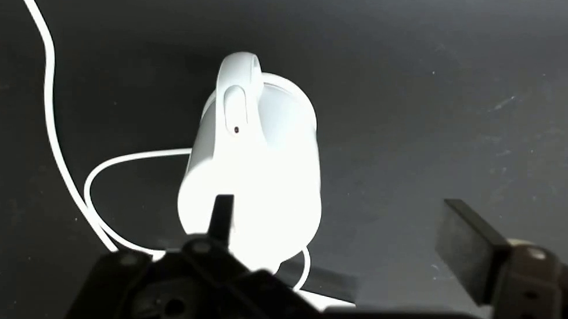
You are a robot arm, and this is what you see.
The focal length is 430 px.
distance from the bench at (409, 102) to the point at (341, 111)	7.8 cm
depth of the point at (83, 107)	49.9 cm
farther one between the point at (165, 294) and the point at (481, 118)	the point at (481, 118)
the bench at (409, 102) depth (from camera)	50.4 cm
